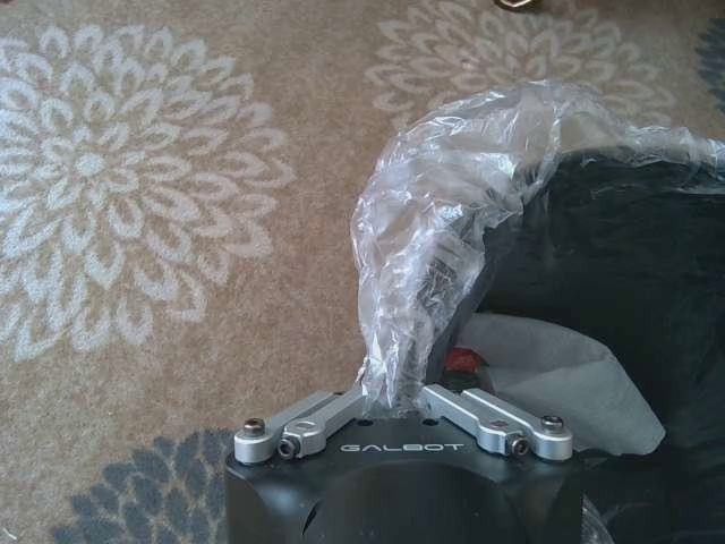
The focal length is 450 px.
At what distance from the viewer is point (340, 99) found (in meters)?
0.585

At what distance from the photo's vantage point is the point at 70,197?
19.22 inches

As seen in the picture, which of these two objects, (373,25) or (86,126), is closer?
(86,126)

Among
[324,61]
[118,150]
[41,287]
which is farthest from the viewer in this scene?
[324,61]

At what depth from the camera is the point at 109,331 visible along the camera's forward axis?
44.0 centimetres

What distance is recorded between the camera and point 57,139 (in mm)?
513

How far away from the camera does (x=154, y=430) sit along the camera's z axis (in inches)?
16.18

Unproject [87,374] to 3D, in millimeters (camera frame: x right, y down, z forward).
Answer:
(-264, 91, 423)

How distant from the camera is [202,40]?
59.5cm

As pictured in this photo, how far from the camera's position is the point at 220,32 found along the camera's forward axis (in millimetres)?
604

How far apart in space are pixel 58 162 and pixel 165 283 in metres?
0.200

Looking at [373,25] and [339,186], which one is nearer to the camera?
[339,186]

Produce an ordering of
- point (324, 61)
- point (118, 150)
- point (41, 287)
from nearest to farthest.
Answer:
point (41, 287), point (118, 150), point (324, 61)

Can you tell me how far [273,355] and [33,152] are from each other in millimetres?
365

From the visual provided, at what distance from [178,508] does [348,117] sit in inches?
18.60

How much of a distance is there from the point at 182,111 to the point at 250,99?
8.5 centimetres

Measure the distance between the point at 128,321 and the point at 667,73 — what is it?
825mm

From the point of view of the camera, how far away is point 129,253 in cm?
47.2

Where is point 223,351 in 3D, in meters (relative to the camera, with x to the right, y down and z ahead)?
(-0.140, 0.073, 0.445)

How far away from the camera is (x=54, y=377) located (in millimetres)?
418

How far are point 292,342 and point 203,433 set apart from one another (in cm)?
11.8

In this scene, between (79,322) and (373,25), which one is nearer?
(79,322)

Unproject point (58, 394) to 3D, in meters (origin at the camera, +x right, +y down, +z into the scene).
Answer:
(-0.285, 0.108, 0.413)
